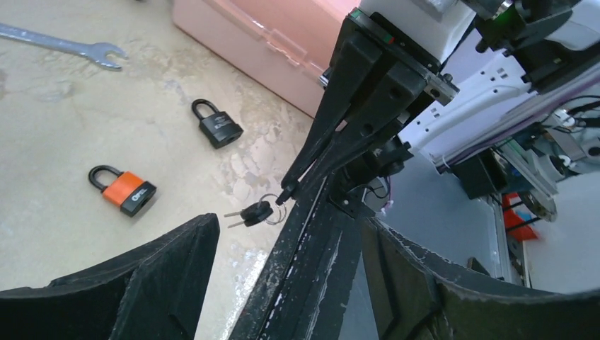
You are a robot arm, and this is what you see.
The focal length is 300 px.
pixel of the black padlock ... (217, 127)
the point at (189, 319) vs the point at (578, 239) nearer camera ... the point at (189, 319)
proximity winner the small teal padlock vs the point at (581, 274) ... not in the image
dist the point at (327, 296) to the point at (265, 154) ... 26 centimeters
